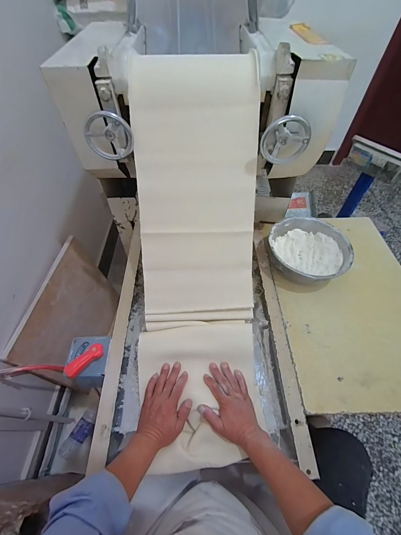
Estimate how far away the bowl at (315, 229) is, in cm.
69.8
